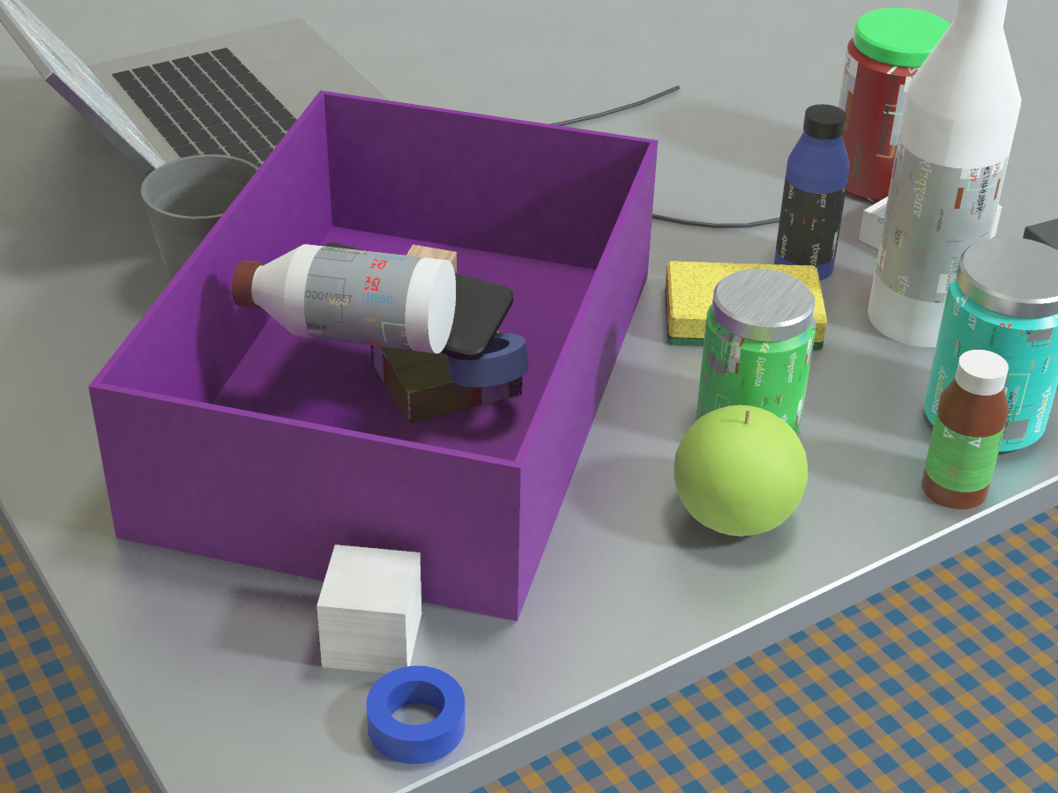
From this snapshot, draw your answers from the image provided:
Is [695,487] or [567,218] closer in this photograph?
[695,487]

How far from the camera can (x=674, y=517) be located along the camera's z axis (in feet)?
3.483

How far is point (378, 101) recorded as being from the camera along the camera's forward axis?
1.240m

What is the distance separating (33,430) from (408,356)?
0.844 ft

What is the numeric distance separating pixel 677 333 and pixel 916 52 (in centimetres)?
30.4

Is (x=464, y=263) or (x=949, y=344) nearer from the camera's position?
(x=949, y=344)

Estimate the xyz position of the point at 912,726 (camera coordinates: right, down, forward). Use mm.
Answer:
(484, 416, 2090)

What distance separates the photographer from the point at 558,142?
1.219 meters

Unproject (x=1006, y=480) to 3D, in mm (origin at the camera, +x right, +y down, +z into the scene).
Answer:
(316, 56, 1097)

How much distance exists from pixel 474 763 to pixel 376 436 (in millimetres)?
189

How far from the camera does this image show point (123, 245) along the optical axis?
1297mm

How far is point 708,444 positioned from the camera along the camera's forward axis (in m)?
1.011

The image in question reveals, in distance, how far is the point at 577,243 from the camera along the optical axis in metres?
1.269

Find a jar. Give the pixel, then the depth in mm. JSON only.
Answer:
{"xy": [1006, 324], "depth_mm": 1051}

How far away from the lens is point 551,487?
1.020 metres

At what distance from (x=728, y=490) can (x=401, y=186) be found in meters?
0.416

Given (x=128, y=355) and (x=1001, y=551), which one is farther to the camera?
(x=1001, y=551)

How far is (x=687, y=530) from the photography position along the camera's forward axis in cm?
105.2
